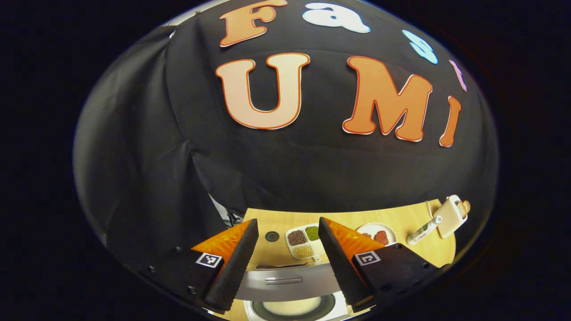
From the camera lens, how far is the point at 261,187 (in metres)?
0.73

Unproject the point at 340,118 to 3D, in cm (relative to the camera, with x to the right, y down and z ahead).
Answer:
(18.4, -16.6, 42.9)

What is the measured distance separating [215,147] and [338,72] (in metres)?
0.64

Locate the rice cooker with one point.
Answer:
[285, 283]

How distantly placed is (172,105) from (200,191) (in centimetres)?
58.7

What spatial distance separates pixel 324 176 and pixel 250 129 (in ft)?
1.23

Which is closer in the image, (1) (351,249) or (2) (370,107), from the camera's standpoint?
(1) (351,249)

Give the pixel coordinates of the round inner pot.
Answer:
[290, 308]

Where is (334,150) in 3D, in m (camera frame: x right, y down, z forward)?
(0.181, -0.048, 0.504)

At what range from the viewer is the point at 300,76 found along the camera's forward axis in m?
0.38

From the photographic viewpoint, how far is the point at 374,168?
502mm

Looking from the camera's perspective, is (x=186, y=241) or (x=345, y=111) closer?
(x=345, y=111)

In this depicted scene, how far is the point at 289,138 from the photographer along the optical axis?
20.52 inches

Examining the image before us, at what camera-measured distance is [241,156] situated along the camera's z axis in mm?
655

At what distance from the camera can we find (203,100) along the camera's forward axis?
50.2 centimetres

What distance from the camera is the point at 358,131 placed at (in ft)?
1.43

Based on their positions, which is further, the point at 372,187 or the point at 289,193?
the point at 289,193

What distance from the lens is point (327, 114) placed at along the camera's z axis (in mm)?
434

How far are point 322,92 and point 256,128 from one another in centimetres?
29.0
